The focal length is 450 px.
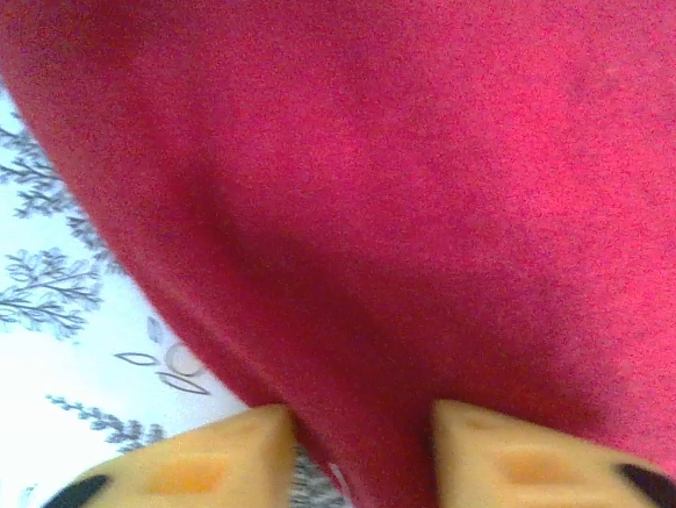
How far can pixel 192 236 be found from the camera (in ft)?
0.28

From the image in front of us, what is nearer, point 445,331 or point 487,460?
point 487,460

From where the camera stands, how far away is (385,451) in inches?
3.62

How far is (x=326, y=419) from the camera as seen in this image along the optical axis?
3.53 inches

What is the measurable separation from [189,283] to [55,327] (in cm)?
2.9

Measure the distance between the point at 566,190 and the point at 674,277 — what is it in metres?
0.03

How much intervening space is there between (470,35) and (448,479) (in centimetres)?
7.8

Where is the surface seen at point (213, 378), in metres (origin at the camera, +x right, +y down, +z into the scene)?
(-0.025, 0.025, 0.092)

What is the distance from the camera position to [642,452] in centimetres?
9.7

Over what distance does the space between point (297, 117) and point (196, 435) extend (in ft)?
0.20

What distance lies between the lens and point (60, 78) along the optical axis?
0.08 meters

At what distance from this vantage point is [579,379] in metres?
0.09

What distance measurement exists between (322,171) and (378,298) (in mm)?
27

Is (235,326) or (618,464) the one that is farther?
(235,326)

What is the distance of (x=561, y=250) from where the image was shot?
0.292 feet

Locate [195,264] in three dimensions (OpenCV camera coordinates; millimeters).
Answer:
(-27, 2, 86)

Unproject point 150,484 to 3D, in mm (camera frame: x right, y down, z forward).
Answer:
(-26, 32, 63)

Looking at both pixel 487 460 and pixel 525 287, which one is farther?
pixel 525 287

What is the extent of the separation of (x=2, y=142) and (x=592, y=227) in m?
0.12

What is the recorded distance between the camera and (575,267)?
89mm

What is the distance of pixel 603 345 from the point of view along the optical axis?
0.303 feet
